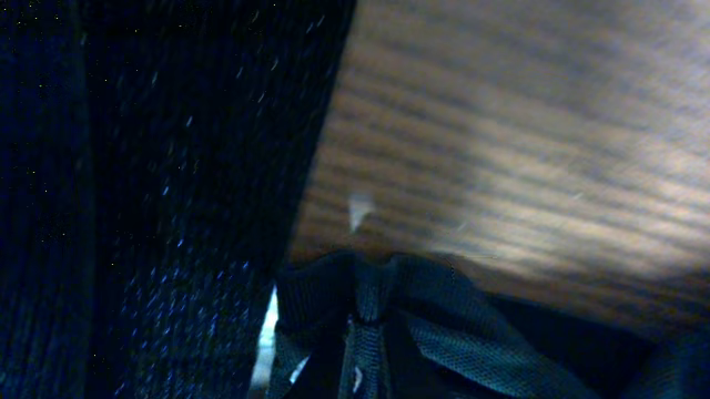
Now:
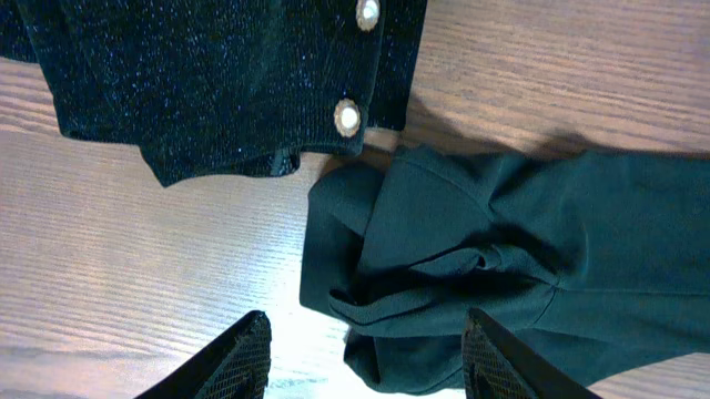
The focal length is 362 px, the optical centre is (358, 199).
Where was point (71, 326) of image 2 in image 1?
out of view
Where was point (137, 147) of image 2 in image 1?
out of view
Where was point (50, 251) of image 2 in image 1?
out of view
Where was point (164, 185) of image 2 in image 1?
out of view
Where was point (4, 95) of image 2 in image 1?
out of view
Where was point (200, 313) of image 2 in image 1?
out of view
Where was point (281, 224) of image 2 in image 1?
out of view
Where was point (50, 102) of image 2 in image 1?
out of view
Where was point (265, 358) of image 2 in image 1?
on the gripper
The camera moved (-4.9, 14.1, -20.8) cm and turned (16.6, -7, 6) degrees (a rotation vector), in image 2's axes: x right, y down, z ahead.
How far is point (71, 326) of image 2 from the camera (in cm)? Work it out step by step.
Same point in image 1: out of view, so can't triangulate
Depth by eye ≈ 31.7 cm
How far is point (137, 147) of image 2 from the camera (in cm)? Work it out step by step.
Same point in image 1: out of view, so can't triangulate
Depth by eye ≈ 30.2 cm
